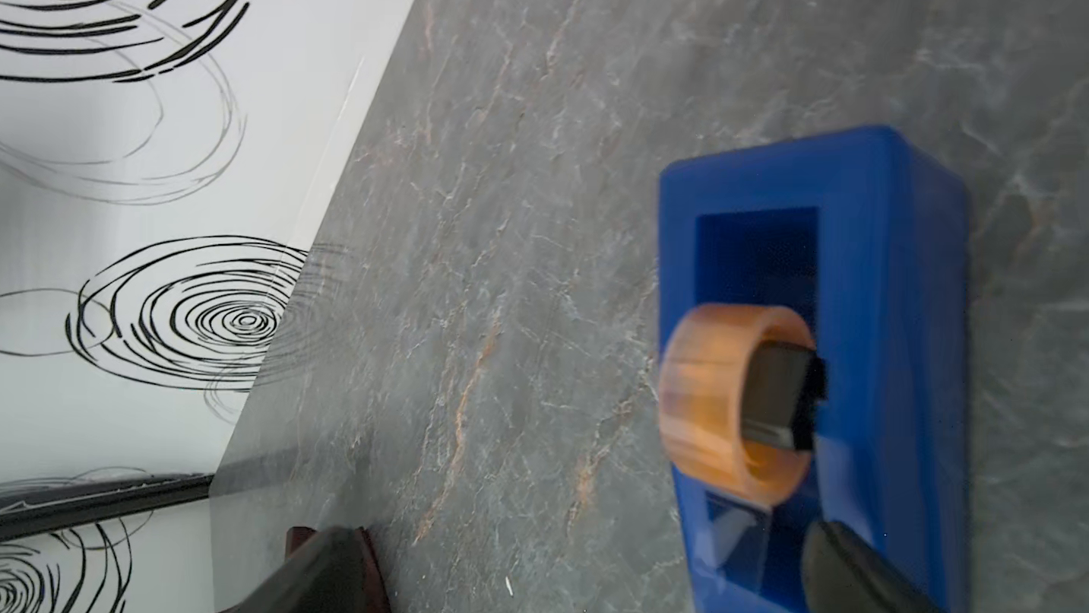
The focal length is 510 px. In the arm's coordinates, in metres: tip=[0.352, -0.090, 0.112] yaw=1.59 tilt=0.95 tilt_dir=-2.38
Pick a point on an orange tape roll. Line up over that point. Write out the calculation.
Orange tape roll: pixel (705, 396)
Spot straight below the gripper: (713, 501)
Error right in the picture ≈ 0.010 m
Error up in the picture ≈ 0.025 m
Picture right, in the arm's axes = (cos(yaw), sin(yaw)) = (cos(1.59), sin(1.59)) = (-0.019, 1.000)
Picture up, in the arm's axes = (-sin(yaw), cos(yaw)) = (-1.000, -0.019)
Move = error right × picture right + error up × picture up = 0.010 × (-0.019, 1.000) + 0.025 × (-1.000, -0.019) = (-0.025, 0.010) m
Goal = tip + move = (0.352, -0.090) + (-0.025, 0.010) = (0.327, -0.080) m
Distance to move = √((-0.025)² + 0.010²) = 0.027 m
Already lined up (within 0.02 m)? 0.027 ≥ 0.02, so no
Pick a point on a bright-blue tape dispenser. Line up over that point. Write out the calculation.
Bright-blue tape dispenser: pixel (887, 248)
Spot straight below the gripper: (713, 501)
Error right in the picture ≈ 0.046 m
Error up in the picture ≈ 0.052 m
Picture right, in the arm's axes = (cos(yaw), sin(yaw)) = (cos(1.59), sin(1.59)) = (-0.019, 1.000)
Picture up, in the arm's axes = (-sin(yaw), cos(yaw)) = (-1.000, -0.019)
Move = error right × picture right + error up × picture up = 0.046 × (-0.019, 1.000) + 0.052 × (-1.000, -0.019) = (-0.053, 0.045) m
Goal = tip + move = (0.352, -0.090) + (-0.053, 0.045) = (0.299, -0.045) m
Distance to move = √((-0.053)² + 0.045²) = 0.070 m
Already lined up (within 0.02 m)? 0.070 ≥ 0.02, so no
